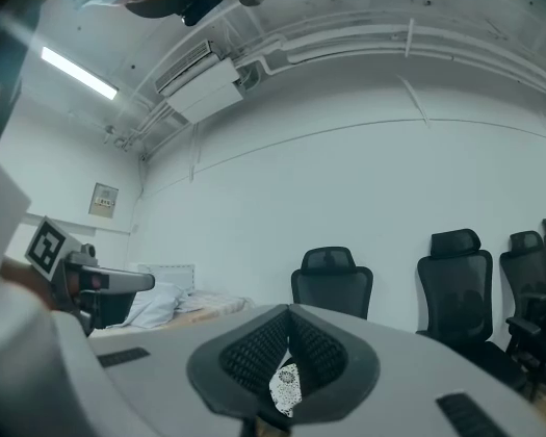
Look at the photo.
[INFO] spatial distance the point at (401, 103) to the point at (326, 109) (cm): 73
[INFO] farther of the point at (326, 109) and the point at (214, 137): point at (214, 137)
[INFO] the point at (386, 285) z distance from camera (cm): 80
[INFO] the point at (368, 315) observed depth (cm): 79
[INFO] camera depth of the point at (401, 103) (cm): 99
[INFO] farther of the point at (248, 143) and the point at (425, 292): point at (248, 143)
